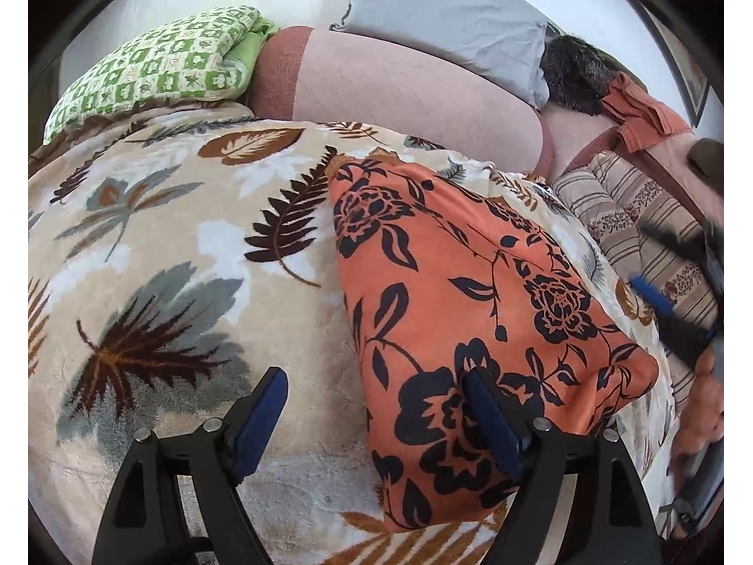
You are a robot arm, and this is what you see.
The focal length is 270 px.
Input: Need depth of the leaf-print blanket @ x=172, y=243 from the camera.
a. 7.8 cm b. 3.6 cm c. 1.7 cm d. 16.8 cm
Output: d
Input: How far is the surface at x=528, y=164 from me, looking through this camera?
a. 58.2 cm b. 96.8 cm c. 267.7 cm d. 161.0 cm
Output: a
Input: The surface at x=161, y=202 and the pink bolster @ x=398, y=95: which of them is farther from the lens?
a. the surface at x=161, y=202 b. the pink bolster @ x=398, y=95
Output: b
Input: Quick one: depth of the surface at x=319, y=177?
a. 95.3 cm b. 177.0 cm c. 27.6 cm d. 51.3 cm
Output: c
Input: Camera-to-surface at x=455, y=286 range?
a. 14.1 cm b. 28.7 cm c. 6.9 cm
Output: a
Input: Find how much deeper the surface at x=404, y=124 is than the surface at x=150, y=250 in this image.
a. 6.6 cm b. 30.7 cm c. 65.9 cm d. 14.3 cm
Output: b
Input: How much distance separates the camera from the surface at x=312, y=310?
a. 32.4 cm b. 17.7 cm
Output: b
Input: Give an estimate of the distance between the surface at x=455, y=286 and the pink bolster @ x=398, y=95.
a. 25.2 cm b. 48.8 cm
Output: b
